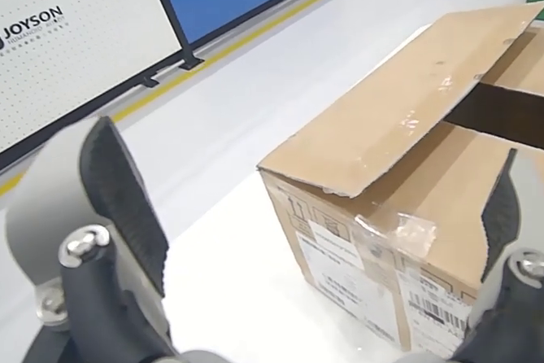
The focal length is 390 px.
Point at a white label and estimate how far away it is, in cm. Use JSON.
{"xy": [335, 275], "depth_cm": 33.0}
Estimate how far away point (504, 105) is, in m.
0.345
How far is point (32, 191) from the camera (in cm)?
8.2
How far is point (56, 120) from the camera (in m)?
2.145
